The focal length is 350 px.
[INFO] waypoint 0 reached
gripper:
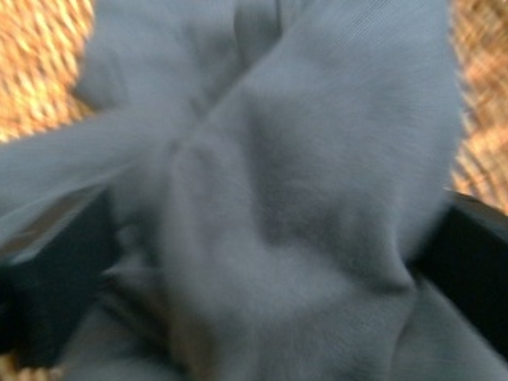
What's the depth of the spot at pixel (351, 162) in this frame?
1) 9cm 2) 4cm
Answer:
1)
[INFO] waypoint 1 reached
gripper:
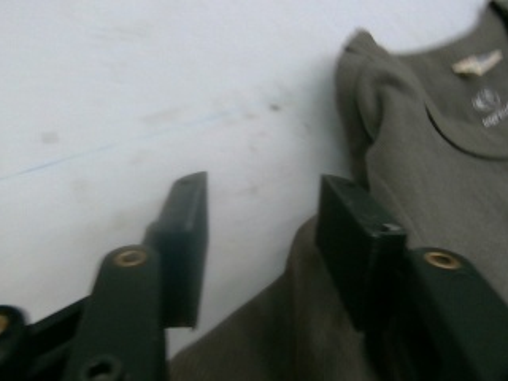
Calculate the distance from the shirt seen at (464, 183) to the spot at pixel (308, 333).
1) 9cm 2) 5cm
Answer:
1)
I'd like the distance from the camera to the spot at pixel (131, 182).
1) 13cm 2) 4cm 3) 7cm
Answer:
1)
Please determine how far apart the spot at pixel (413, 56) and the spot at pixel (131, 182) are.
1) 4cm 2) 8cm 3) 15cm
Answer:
3)
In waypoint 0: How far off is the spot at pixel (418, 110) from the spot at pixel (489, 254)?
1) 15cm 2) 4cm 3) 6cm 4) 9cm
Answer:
2)
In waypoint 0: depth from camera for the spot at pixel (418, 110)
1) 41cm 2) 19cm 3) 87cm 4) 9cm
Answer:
4)
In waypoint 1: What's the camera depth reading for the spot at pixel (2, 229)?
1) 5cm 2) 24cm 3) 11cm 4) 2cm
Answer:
3)
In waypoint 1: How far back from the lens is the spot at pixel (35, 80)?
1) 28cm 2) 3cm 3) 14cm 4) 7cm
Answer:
3)
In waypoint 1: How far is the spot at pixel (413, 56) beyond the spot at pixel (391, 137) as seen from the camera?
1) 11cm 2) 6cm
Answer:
2)
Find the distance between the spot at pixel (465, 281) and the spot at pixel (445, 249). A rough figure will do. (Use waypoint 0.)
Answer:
1cm.
